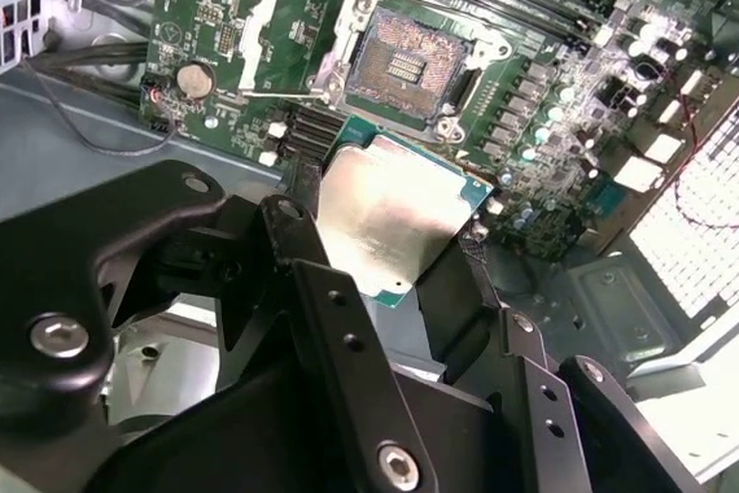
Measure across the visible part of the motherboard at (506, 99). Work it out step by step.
True span: about 33.4 cm
Opposite edges: (143, 99), (738, 99)
Span in pixels = 738 - 143 = 595 px
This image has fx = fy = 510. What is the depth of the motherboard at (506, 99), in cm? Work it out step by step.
Depth = focal length * true span / span in pixels = 510 * 33.4 / 595 = 28.6 cm
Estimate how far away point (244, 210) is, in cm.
11.7
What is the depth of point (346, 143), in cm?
13.6
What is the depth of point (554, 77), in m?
0.297
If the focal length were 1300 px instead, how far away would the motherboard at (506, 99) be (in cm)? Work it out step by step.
Depth = focal length * true span / span in pixels = 1300 * 33.4 / 595 = 73.0 cm
